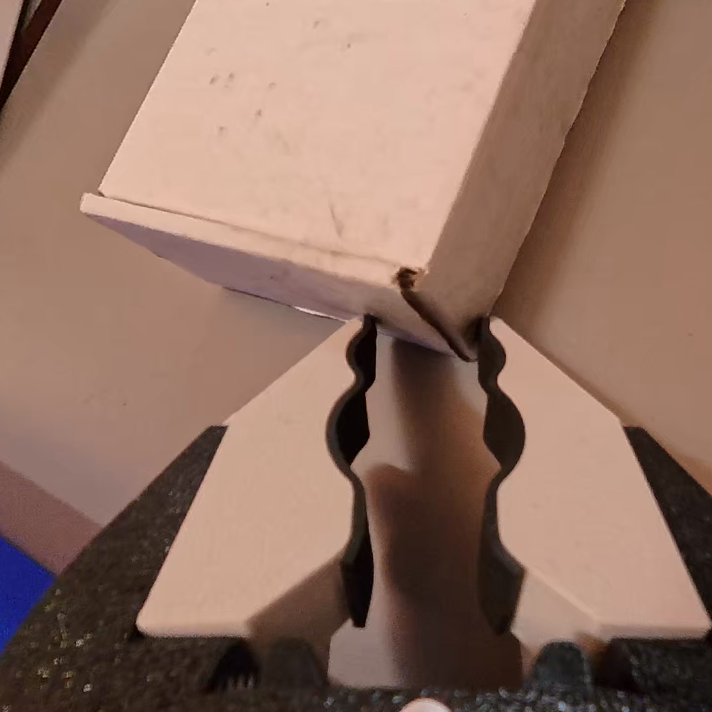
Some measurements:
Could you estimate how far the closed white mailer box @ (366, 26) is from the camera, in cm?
~13.4 centimeters.

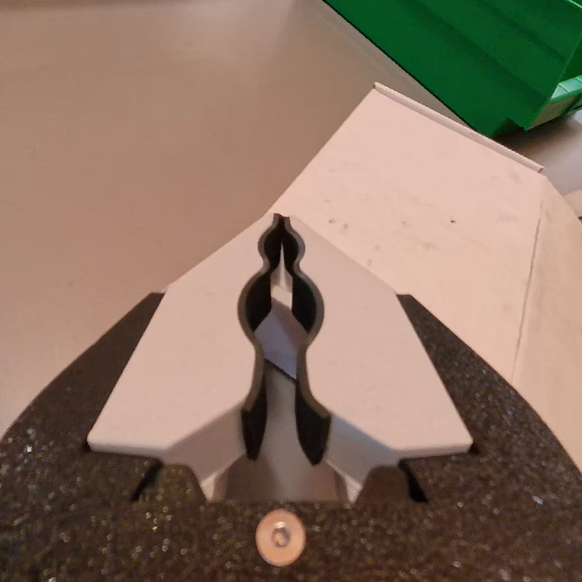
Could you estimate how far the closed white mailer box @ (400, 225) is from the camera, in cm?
~16.6 centimeters.

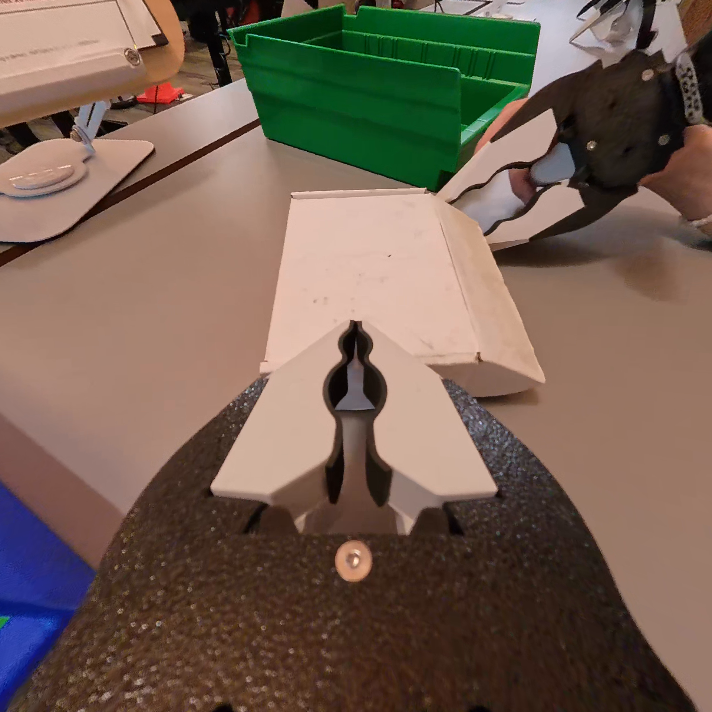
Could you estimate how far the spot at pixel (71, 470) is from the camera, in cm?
~16.6 centimeters.

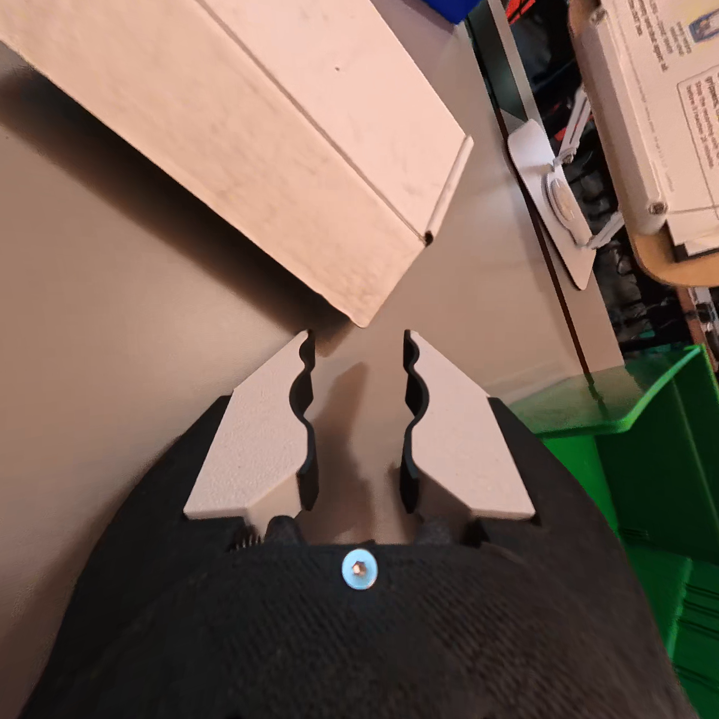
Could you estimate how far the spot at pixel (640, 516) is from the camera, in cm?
~31.6 centimeters.

